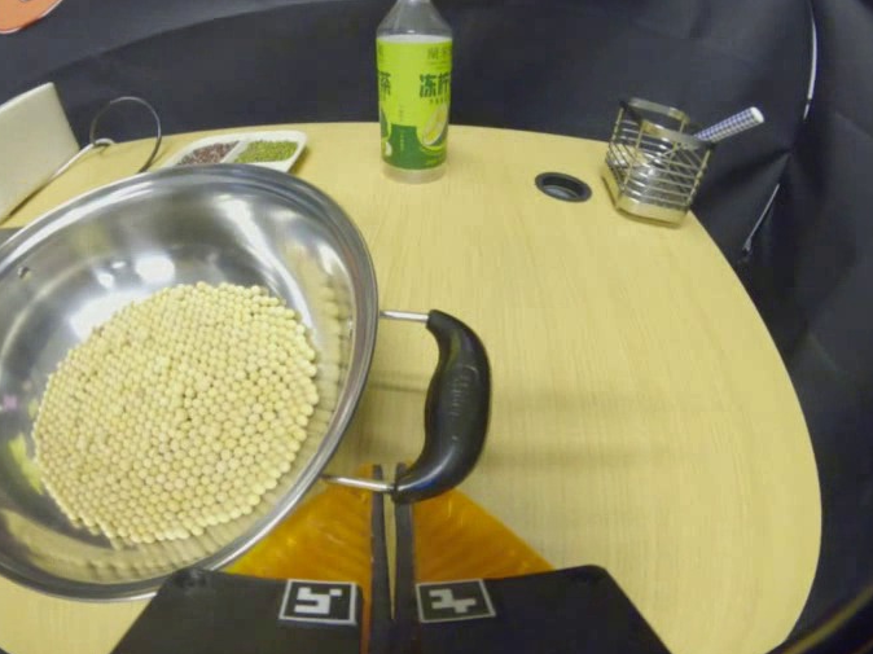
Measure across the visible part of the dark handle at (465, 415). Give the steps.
Physical size ~ 2.0 cm
Edges: (425, 408), (488, 420)
Apparent size = sqrt((488 - 425)**2 + (420 - 408)**2) = 64 px
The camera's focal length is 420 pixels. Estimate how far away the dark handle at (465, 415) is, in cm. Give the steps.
Distance = focal length * physical size / apparent size = 420 * 2.0 / 64 = 13.1 cm
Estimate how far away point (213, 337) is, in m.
0.22
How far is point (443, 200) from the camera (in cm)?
34.6
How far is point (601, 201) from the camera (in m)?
0.34
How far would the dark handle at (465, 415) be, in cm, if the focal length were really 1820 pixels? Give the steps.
Distance = focal length * physical size / apparent size = 1820 * 2.0 / 64 = 56.9 cm
